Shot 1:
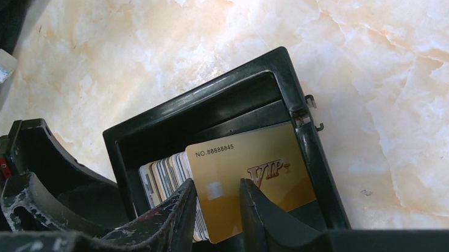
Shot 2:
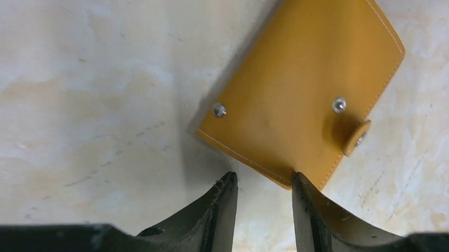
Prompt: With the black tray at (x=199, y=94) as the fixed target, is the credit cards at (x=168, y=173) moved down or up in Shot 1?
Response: Up

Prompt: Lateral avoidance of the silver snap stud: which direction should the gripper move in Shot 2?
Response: Left

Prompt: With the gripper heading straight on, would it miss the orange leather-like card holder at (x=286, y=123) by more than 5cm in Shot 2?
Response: No

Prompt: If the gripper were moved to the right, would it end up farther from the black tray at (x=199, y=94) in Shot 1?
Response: Yes

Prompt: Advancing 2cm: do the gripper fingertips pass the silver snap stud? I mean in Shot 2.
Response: No

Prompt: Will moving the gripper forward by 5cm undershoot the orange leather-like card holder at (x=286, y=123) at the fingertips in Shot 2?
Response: No

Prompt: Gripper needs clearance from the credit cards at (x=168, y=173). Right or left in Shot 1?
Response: Right

